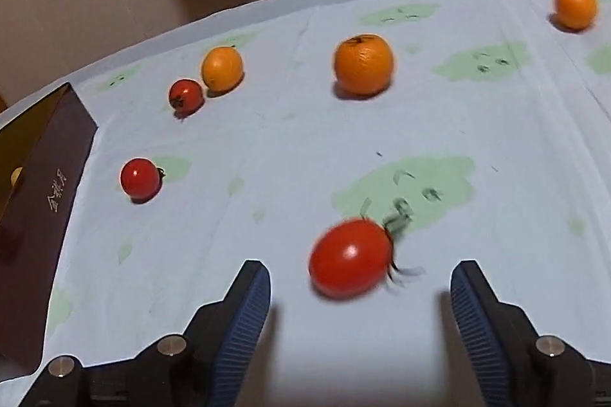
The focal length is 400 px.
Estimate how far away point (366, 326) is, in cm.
13.8
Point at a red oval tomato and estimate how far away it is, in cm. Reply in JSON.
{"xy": [352, 257], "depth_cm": 13.8}
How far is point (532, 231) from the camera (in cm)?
15.0
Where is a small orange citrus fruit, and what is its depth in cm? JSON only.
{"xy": [362, 62], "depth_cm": 23.5}
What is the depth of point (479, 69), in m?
0.24
